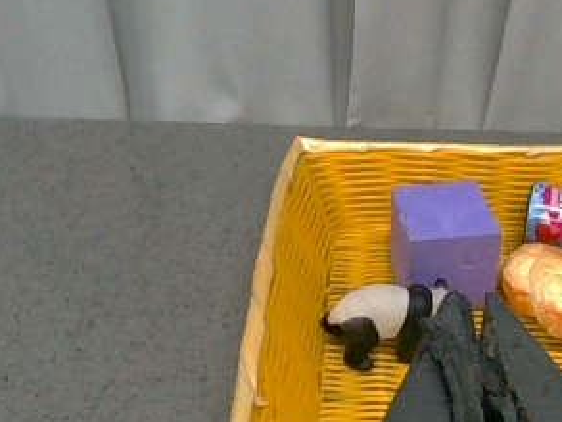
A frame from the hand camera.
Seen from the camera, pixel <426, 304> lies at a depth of 43.7 centimetres.
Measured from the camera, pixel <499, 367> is 8.0 centimetres away.
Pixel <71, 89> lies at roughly 69.6 centimetres from the camera.
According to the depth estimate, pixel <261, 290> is 41.8 centimetres from the camera.
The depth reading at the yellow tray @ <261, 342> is 39.0 centimetres.
